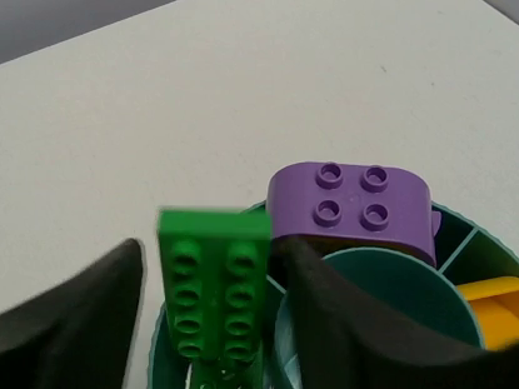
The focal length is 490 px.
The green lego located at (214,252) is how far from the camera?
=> Around 131 mm.
